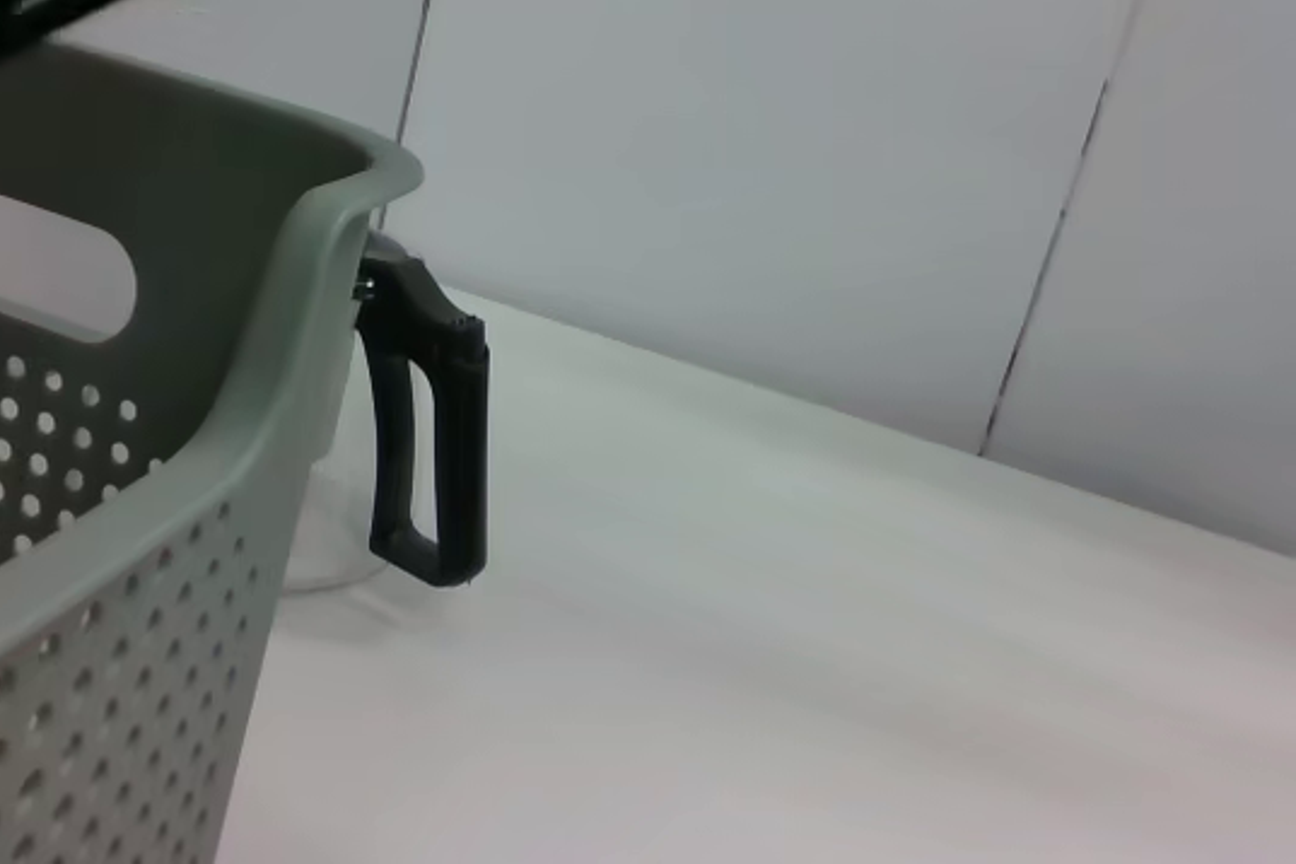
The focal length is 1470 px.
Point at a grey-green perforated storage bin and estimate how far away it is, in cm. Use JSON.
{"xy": [49, 604], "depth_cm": 16.8}
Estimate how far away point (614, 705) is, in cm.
48.2
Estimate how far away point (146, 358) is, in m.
0.317
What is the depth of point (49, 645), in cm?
18.9
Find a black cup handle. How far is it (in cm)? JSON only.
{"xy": [409, 322], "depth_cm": 47.2}
